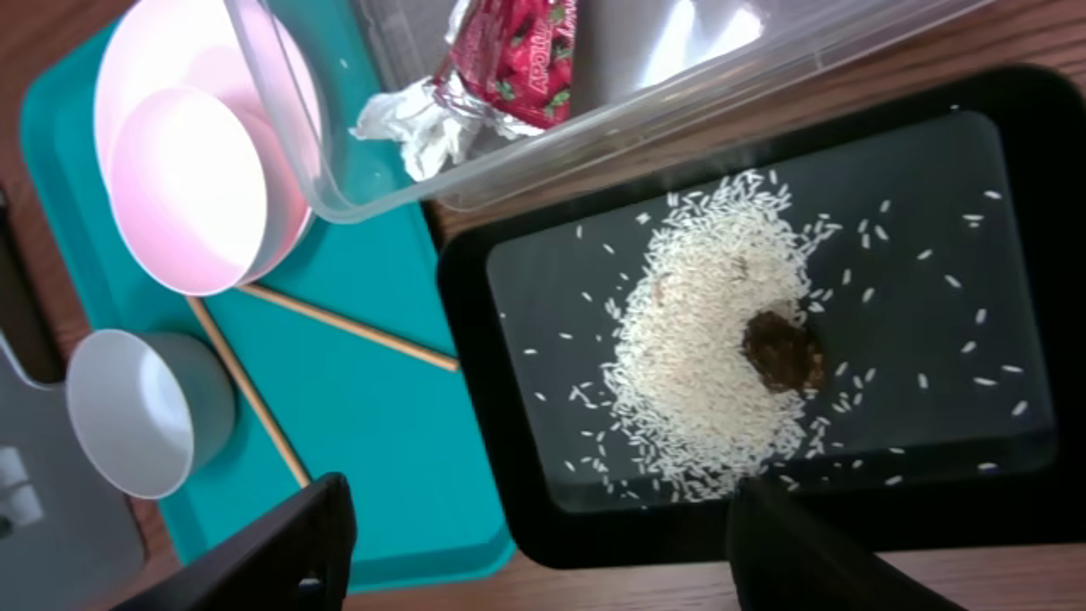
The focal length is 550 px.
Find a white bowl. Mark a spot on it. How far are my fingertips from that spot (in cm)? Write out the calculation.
Where the fingertips would meet: pixel (537, 505), depth ≈ 9.5 cm
White bowl: pixel (148, 382), depth ≈ 41.5 cm
Forward = object depth - fingertip depth = 41.5 - 9.5 = 32.0 cm
Right of the fingertips ≈ -29.7 cm
Down from the fingertips ≈ 2.6 cm
Total distance = √(forward² + right² + down²) = √(32.0² + (-29.7)² + 2.6²) = 43.7 cm
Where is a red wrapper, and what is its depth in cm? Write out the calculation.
Location: (511, 56)
Edges: (450, 55), (570, 65)
Apparent size = √((570 - 450)² + (65 - 55)²) = 120 px
Real size ≈ 5.2 cm
Distance = focal length × real size / apparent size = 550 × 5.2 / 120 = 23.8 cm
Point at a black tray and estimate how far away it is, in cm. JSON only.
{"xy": [1012, 109], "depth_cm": 22.0}
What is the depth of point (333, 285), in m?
0.356
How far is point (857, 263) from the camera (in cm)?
25.5
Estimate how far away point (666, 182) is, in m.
0.273
